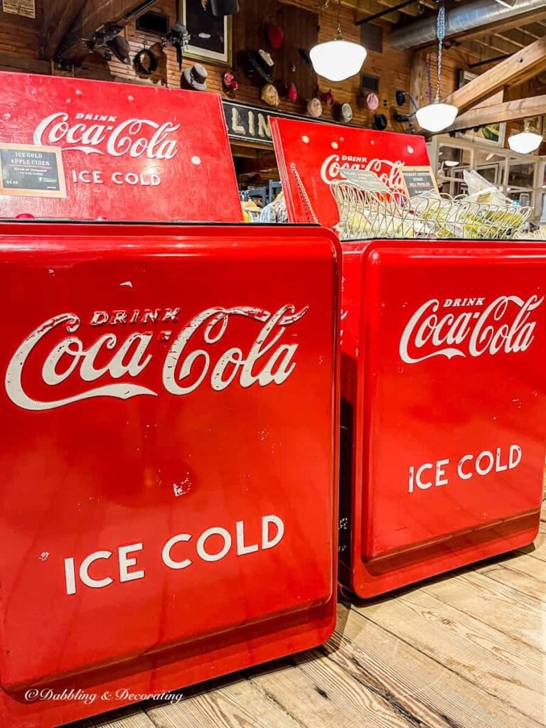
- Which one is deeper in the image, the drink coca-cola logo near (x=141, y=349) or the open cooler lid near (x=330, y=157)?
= open cooler lid
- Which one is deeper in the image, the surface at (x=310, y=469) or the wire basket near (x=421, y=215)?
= wire basket near (x=421, y=215)
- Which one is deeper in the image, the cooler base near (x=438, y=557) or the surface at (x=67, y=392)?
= cooler base near (x=438, y=557)
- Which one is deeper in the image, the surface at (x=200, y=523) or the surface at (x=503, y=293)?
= surface at (x=503, y=293)
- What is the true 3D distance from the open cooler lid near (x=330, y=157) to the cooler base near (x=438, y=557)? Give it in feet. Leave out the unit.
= 3.9
